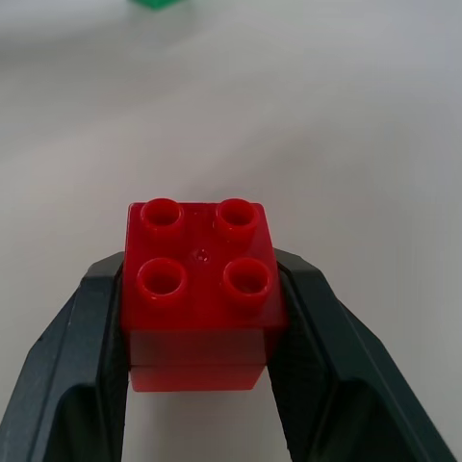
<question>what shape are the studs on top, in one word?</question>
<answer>round</answer>
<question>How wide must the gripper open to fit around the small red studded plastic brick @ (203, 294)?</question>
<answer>About 1.2 inches across.</answer>
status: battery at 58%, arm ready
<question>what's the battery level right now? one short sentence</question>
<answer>the battery is at 58%.</answer>
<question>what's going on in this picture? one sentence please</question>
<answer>a dark two-fingered gripper is holding a red studded toy brick over a pale surface, with a bit of something green at the top edge.</answer>
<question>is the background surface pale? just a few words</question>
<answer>yes, it's pale.</answer>
